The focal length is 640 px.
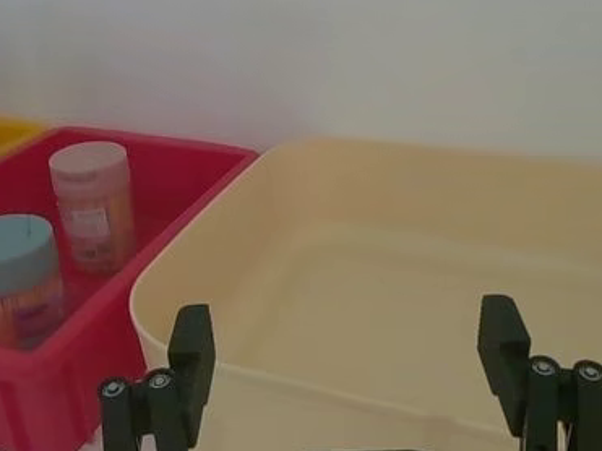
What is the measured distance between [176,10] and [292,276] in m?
0.212

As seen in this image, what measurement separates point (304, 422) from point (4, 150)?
1.101 ft

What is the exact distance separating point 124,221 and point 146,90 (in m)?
0.124

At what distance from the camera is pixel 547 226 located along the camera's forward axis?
432 mm

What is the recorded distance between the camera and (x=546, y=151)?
0.422 metres

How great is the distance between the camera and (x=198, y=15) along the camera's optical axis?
0.457m

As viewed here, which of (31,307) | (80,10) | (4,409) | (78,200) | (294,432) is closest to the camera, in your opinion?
(294,432)

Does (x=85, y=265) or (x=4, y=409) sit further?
(x=85, y=265)

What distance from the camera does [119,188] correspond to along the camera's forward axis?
419 millimetres

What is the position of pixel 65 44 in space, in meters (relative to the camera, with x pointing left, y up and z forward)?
(0.187, 0.144, 0.502)

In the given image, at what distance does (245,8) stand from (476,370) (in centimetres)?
28.5

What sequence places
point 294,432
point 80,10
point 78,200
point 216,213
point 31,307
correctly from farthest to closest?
point 80,10 → point 78,200 → point 216,213 → point 31,307 → point 294,432

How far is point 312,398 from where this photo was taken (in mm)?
232

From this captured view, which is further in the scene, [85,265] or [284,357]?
[85,265]

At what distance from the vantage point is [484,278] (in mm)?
429

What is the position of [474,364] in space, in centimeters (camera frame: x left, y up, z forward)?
(-9.9, -7.9, 36.6)

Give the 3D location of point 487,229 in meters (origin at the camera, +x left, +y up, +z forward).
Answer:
(-0.131, -0.003, 0.445)

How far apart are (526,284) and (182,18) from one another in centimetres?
30.7

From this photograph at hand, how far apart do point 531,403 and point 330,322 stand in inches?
10.17

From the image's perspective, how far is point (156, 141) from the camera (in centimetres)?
48.3

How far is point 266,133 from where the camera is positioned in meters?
0.487

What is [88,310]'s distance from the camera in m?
0.301

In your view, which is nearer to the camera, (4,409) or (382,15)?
(4,409)
